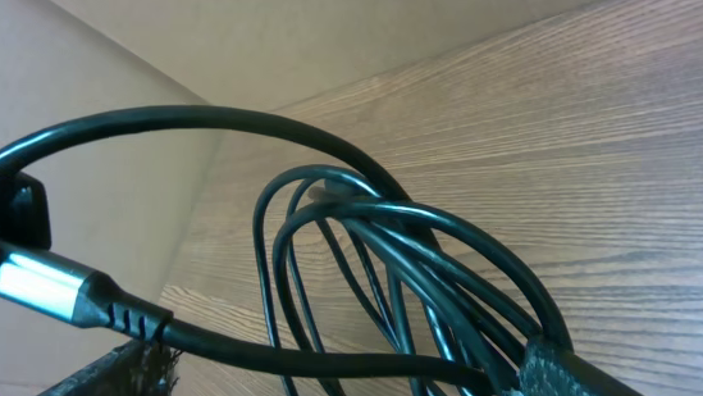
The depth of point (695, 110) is 31.2cm.
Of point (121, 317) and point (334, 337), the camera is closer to point (121, 317).
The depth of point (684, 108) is 31.8cm.
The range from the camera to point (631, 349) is 27.9cm.
